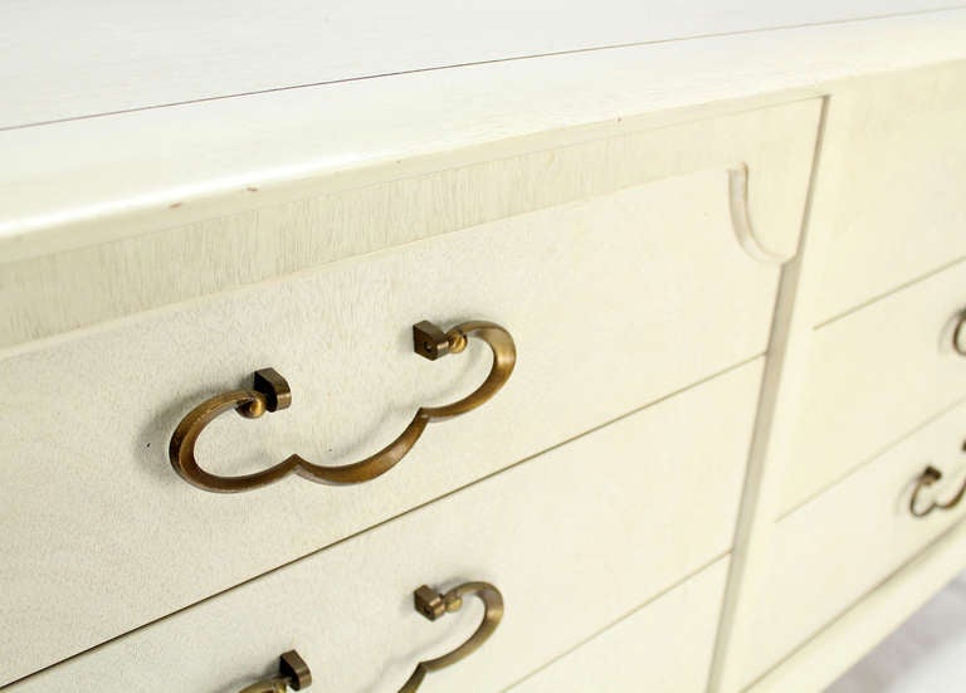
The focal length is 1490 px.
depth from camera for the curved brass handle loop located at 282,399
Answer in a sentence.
Relative to the camera, the curved brass handle loop located at 282,399 sits at a depth of 47.2 centimeters.
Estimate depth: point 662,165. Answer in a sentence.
Looking through the camera, point 662,165 is about 54.1 centimeters away.
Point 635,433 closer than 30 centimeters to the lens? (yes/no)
no
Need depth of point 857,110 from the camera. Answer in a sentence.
The distance from the camera to point 857,110 is 60.6 centimeters.
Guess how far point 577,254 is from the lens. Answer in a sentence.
Point 577,254 appears at a camera distance of 54.8 centimeters.
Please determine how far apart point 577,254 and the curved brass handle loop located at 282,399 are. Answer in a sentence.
The direct distance between point 577,254 and the curved brass handle loop located at 282,399 works out to 13.5 centimeters.
